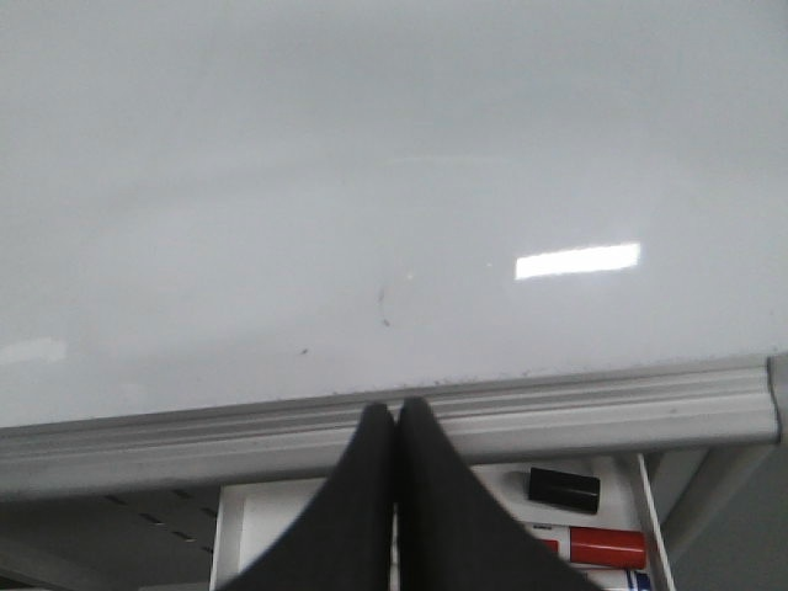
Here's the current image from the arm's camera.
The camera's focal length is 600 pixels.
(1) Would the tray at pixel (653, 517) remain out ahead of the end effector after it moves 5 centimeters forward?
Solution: Yes.
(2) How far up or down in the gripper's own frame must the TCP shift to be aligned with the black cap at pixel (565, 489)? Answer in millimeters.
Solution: 119 millimeters down.
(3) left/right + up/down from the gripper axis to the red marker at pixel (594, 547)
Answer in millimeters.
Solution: 87 millimeters right, 133 millimeters down.
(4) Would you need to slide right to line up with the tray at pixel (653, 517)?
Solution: Yes.
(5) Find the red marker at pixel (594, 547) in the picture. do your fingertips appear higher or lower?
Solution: Higher.
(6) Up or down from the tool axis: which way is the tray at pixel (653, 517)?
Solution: Down.
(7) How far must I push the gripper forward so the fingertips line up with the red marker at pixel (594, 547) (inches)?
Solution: 4.4 inches.
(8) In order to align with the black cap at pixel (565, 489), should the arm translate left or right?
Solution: Right.
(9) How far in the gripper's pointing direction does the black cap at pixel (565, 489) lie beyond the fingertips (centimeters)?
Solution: 13.2 centimeters.
